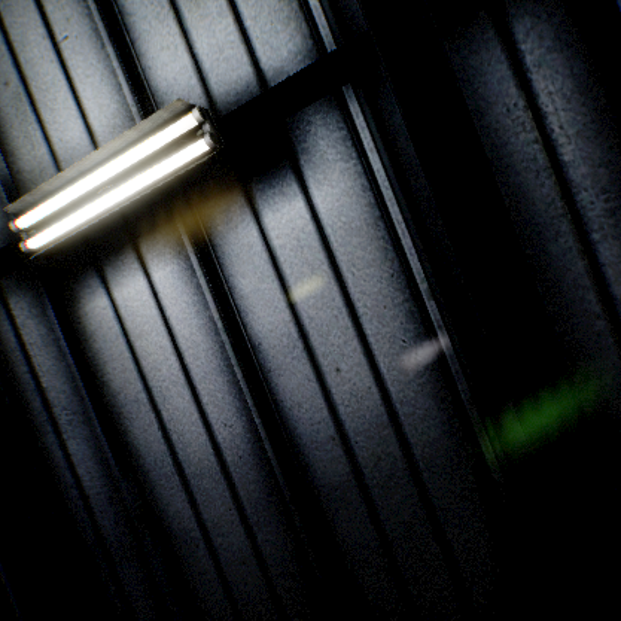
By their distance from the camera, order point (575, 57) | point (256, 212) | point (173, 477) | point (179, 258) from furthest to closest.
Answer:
point (173, 477), point (179, 258), point (256, 212), point (575, 57)

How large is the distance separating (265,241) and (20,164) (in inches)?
89.5

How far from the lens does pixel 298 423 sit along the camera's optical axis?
3429 mm

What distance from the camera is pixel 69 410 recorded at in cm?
426

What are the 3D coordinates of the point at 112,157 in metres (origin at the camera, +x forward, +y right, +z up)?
(3.20, -1.25, 0.97)

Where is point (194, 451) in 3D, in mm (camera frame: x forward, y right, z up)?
(3815, -888, -1112)

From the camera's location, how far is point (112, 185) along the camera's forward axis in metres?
3.27

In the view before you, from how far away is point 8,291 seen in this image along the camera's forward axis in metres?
4.36

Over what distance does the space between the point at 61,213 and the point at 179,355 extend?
4.15 feet

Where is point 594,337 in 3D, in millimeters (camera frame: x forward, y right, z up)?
(2611, 1654, -160)

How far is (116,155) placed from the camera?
319 centimetres

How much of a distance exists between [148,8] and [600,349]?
3.75 m

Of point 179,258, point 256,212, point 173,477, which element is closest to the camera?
point 256,212

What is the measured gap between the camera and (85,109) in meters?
3.81

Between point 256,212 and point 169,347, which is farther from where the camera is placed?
point 169,347

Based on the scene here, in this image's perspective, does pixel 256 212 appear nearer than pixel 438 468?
No

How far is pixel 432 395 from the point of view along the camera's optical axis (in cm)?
302

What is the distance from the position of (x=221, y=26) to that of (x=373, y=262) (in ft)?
6.21

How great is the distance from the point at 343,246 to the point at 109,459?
2.60m

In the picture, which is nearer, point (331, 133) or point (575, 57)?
point (575, 57)

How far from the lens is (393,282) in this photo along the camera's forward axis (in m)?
3.04

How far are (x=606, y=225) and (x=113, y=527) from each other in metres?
4.41

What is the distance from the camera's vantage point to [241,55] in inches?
128
